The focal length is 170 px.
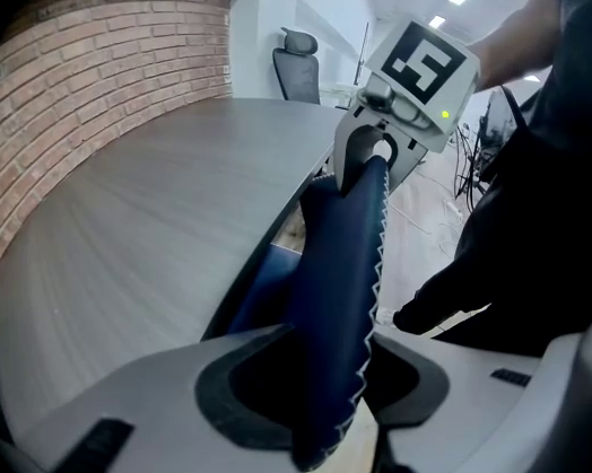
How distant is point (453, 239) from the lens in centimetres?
112.9

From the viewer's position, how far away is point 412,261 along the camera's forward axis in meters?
1.014

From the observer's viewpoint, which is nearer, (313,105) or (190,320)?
(190,320)

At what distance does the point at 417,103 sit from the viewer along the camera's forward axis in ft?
0.312

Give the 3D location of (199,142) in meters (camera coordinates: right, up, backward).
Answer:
(-0.210, 0.199, -0.321)

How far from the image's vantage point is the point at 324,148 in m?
0.309

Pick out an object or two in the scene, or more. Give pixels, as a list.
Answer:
- blue backrest (341, 283)

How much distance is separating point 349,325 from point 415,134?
178 mm

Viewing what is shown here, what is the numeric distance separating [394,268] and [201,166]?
3.720 ft

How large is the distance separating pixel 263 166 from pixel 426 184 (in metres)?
2.199

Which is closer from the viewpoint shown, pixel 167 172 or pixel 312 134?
pixel 167 172

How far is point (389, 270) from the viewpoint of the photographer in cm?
98.2

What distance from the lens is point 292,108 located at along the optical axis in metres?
0.533

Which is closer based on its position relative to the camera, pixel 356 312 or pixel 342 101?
pixel 356 312

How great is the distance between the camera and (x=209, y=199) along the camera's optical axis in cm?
20.4

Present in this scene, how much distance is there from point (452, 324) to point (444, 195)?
1.533 metres

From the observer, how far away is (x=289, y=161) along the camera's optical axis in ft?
0.870

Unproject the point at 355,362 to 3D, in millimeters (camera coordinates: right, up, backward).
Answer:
(27, -61, -66)
